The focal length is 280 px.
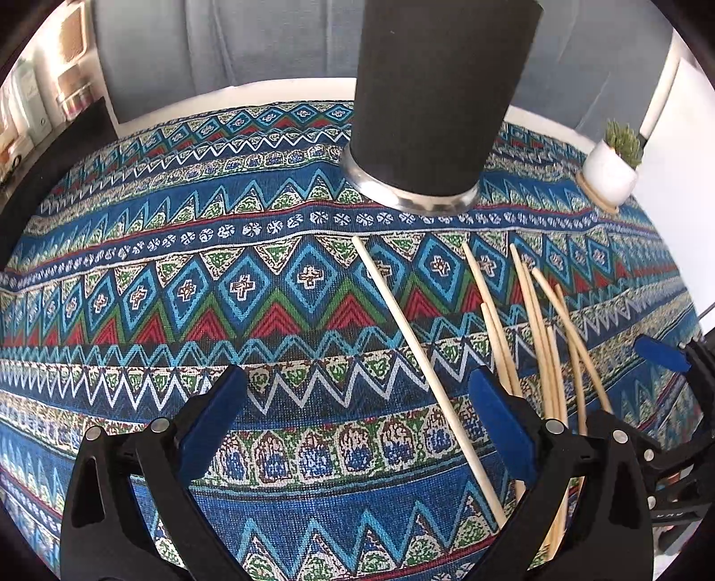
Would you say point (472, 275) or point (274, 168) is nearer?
point (472, 275)

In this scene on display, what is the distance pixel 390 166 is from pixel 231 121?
20.3cm

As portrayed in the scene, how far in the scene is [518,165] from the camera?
24.3cm

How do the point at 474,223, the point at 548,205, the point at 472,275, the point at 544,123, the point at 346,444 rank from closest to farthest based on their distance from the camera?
the point at 346,444 → the point at 472,275 → the point at 474,223 → the point at 548,205 → the point at 544,123

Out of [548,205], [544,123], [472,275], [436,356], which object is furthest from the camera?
[544,123]

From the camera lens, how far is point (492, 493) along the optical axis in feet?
0.300

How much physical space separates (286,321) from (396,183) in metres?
0.113

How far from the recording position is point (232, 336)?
0.409 feet

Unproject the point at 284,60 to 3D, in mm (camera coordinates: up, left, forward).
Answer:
(338, 104, 286)

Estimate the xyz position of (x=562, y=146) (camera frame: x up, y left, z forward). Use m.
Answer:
(0.241, -0.343, 0.313)

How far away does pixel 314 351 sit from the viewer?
0.124 metres

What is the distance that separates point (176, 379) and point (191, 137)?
10.00 inches

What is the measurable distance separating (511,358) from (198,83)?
509mm

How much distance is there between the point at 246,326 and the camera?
128mm

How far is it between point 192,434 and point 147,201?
199 mm

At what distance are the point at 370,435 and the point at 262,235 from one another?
126 millimetres

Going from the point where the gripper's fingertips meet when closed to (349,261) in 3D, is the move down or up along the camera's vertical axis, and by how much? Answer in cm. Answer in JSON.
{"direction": "up", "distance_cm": 5.1}

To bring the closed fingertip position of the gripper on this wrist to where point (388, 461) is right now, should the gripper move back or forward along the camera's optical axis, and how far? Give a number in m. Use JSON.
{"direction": "back", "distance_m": 0.030}

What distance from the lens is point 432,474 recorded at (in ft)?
0.322

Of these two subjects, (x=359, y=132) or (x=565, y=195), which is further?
(x=565, y=195)

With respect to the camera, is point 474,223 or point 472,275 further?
point 474,223

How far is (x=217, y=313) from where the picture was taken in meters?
0.129

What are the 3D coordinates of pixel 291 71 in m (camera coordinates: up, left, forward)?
(0.328, 0.097, 0.304)

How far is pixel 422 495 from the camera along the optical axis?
93mm

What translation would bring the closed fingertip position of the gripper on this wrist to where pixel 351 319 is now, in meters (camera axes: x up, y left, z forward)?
(0.021, 0.002, 0.004)

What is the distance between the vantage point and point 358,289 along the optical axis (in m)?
0.144

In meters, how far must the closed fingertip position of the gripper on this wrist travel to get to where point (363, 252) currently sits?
0.061
